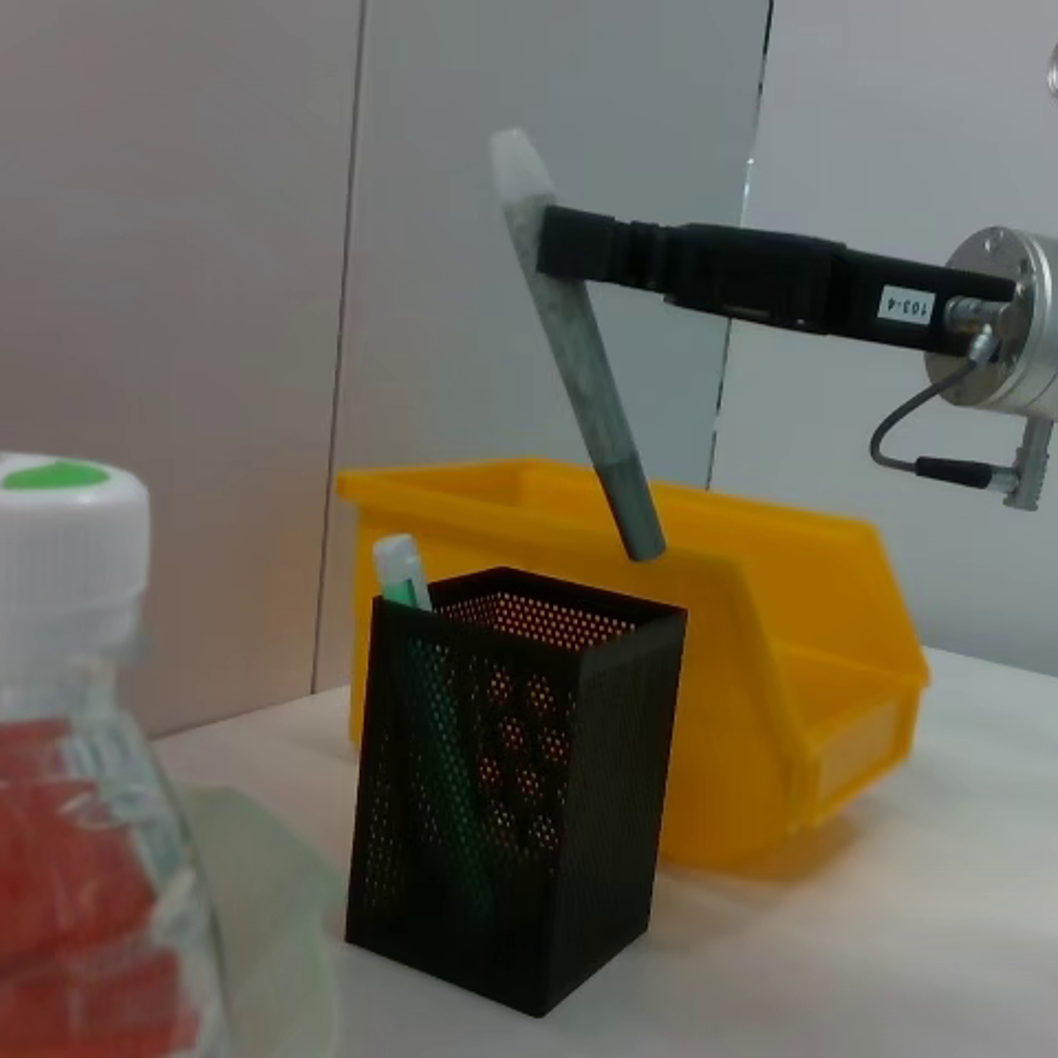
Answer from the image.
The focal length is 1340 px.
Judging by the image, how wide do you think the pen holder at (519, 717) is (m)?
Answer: 0.096 meters
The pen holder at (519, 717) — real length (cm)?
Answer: 13.5 centimeters
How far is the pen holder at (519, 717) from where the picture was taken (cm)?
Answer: 37.8 centimeters
